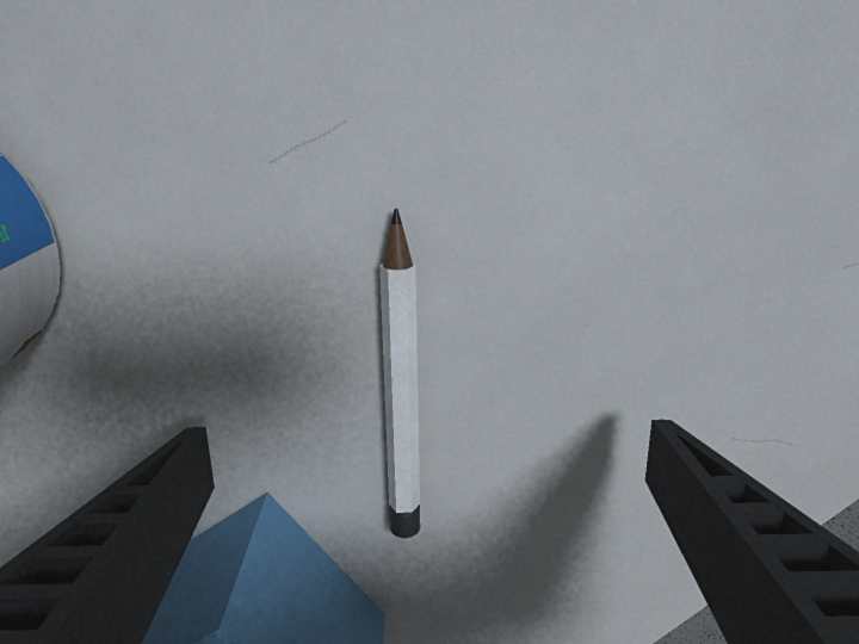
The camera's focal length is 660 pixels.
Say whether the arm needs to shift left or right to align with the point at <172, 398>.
Left, judging by the image.
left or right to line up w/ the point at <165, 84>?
Left, judging by the image.
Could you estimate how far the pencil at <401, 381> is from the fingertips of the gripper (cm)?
That's about 1.9 cm.
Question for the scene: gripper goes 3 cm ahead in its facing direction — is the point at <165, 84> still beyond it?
No
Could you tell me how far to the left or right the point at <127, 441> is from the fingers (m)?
0.082 m to the left or so.
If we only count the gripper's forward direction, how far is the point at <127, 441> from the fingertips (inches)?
Around 0.8 in forward.
